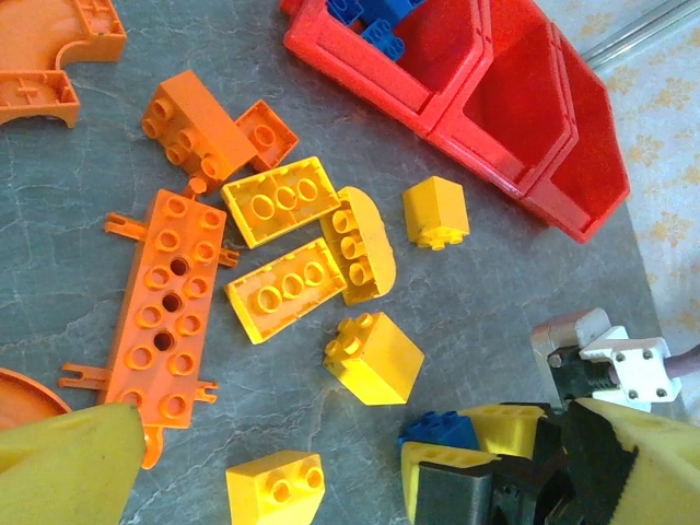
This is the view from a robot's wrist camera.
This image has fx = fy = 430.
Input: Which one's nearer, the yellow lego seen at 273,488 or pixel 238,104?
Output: the yellow lego seen at 273,488
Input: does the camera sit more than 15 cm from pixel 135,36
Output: yes
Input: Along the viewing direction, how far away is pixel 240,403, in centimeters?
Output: roughly 20.0 cm
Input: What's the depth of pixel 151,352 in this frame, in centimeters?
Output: roughly 16.3 cm
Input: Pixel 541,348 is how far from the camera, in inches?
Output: roughly 7.4 in
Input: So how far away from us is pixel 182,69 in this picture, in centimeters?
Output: roughly 23.0 cm
